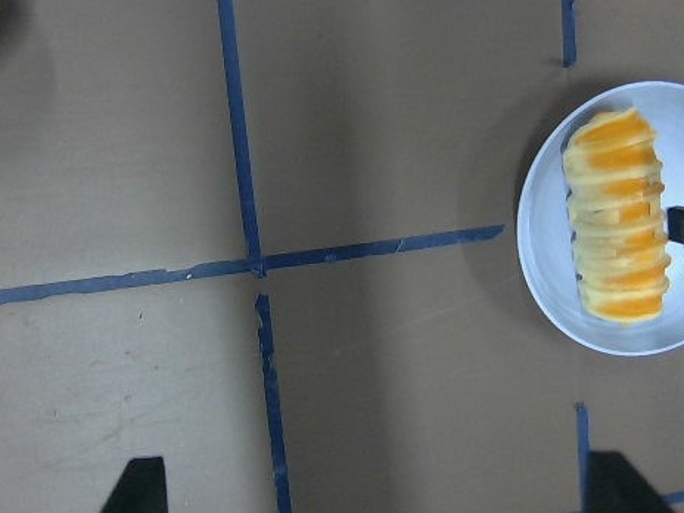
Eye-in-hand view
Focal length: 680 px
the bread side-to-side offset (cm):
19 to the right
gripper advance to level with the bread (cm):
32
